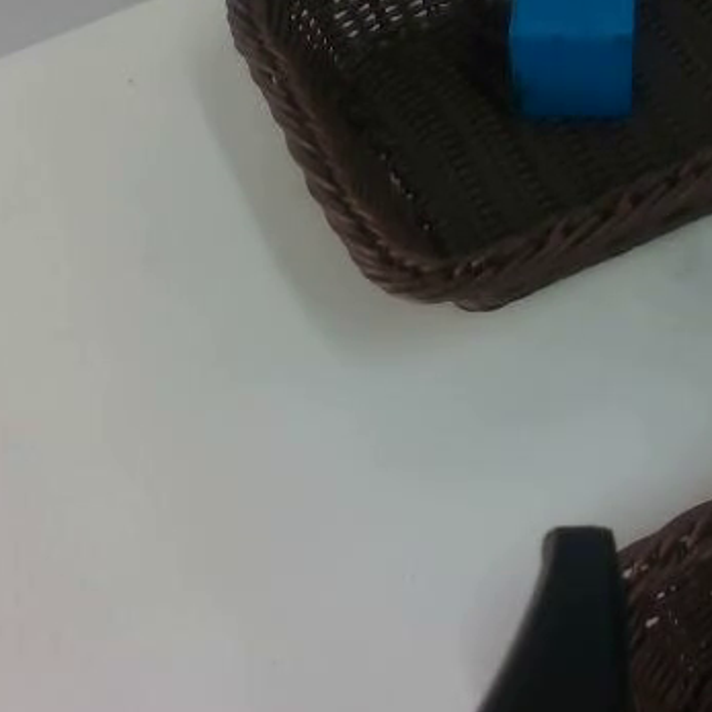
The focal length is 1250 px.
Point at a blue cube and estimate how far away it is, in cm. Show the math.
Location: (573, 31)
Opposite edges: (509, 32), (635, 32)
Size in pixels = 635 − 509 = 126 px
Physical size ≈ 4.9 cm
Depth = focal length × physical size / size in pixels = 1250 × 4.9 / 126 = 48.6 cm
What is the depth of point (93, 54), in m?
0.593
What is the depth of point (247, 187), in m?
0.549
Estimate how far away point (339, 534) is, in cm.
46.4
